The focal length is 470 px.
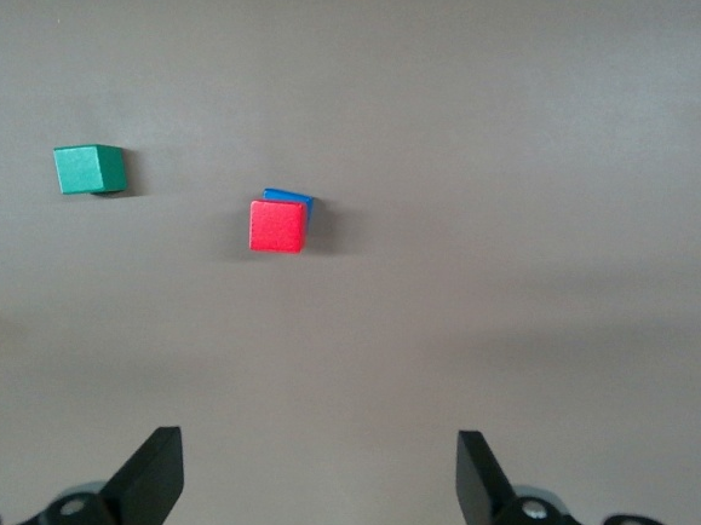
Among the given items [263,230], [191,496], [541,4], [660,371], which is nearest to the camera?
[263,230]

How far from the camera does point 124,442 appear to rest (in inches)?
23.93

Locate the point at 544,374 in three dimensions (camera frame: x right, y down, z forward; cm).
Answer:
(23.8, 13.8, 56.7)

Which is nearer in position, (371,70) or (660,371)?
(371,70)

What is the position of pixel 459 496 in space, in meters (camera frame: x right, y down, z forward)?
(0.035, 0.075, 0.147)

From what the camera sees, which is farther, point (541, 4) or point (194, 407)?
point (194, 407)

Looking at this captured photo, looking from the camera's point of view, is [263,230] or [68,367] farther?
[68,367]

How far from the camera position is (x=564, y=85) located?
516 mm

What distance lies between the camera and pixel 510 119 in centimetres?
52.4

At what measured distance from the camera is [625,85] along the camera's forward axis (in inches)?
20.19

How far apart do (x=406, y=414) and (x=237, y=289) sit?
260 millimetres

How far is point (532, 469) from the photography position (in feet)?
1.927

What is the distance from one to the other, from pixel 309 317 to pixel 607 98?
0.421 m

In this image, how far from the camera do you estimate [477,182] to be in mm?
537

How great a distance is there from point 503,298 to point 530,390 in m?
0.123

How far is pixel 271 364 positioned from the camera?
582mm

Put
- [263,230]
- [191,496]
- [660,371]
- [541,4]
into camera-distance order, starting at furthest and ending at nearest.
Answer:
1. [191,496]
2. [660,371]
3. [541,4]
4. [263,230]

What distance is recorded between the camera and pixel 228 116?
1.767ft

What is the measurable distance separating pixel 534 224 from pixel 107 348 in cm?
54.5

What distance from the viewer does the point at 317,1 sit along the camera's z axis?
0.514 metres

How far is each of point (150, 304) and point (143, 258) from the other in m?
0.057

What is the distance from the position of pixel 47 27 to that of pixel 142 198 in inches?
8.40

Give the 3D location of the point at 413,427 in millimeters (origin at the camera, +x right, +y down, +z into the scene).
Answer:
(80, 209, 586)
